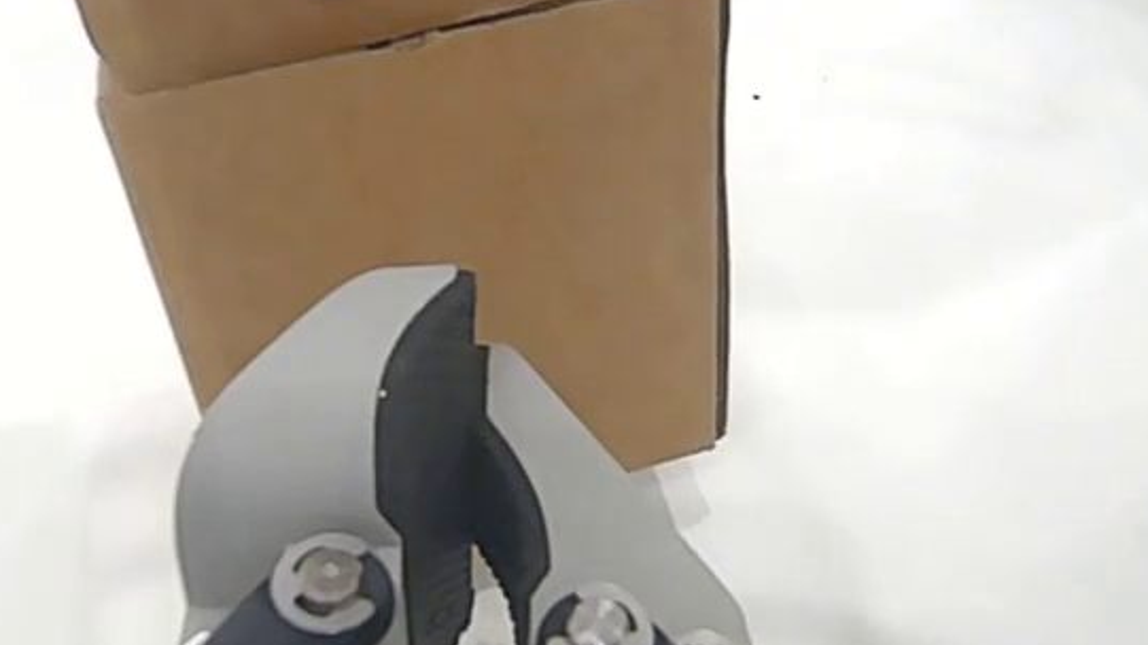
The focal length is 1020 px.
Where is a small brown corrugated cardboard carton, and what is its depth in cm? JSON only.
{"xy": [508, 100], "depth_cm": 14.3}
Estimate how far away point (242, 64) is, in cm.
13.5
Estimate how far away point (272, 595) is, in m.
0.09
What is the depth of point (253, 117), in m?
0.14
